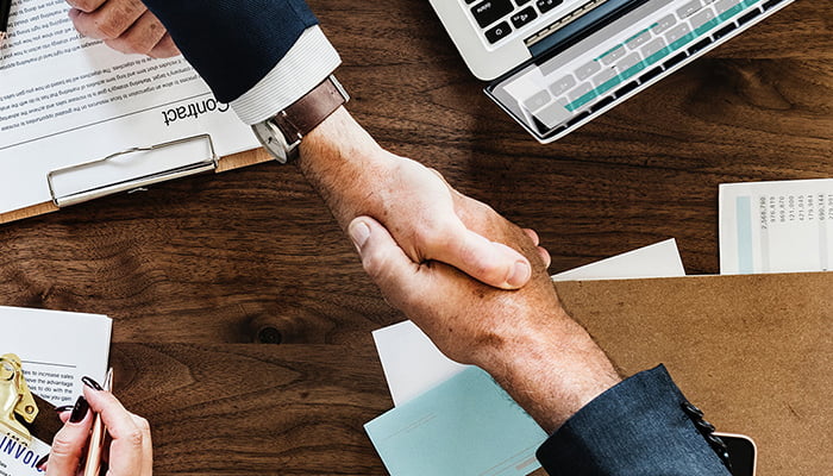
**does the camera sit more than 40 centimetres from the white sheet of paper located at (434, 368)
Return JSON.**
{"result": true}

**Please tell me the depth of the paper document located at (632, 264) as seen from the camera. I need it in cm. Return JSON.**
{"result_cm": 92.3}

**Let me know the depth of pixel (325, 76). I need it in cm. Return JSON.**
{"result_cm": 81.0}

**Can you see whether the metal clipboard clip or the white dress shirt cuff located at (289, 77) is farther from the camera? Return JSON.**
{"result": "metal clipboard clip"}

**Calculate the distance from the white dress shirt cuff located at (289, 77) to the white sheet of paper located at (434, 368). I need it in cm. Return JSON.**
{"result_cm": 25.1}

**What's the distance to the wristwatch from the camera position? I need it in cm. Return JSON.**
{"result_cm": 82.1}

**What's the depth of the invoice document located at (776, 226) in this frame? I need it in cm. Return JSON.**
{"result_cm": 91.9}

